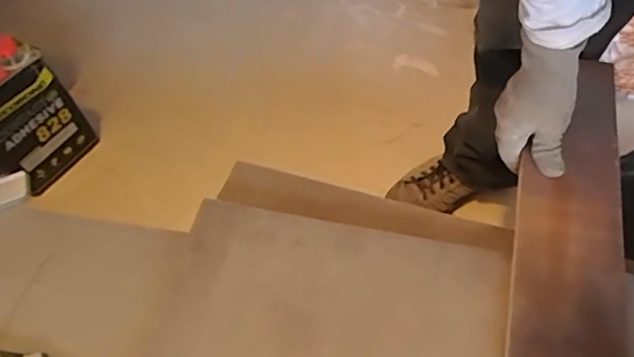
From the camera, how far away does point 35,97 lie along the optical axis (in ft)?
3.447

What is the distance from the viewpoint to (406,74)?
1.190 meters

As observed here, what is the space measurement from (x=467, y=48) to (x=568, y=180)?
2.256ft

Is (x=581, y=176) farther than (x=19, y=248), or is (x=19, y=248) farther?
(x=19, y=248)

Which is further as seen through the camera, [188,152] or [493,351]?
[188,152]

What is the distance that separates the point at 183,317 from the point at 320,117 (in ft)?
2.307

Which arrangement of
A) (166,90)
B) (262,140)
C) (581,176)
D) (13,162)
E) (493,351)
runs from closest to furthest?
1. (493,351)
2. (581,176)
3. (13,162)
4. (262,140)
5. (166,90)

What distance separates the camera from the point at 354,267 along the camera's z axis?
0.544 meters

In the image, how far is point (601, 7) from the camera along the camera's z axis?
0.462 m

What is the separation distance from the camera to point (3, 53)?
1.024 m

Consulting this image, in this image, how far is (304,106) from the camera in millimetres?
1236

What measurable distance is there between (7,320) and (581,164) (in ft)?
2.055

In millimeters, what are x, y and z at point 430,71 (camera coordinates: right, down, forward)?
(254, -237, 1174)

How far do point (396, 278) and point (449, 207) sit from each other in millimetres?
434

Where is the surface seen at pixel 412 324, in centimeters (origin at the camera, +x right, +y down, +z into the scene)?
(9.1, 13.6, 51.3)

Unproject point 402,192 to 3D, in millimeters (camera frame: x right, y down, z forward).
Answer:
(153, 25, 959)

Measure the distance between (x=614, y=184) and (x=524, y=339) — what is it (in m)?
0.200

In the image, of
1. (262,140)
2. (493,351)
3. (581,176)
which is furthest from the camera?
(262,140)

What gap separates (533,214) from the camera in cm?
53.4

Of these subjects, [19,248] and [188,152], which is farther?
[188,152]

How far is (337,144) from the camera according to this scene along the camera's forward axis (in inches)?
45.08

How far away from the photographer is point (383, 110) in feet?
3.775

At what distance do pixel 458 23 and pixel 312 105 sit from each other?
0.397 metres
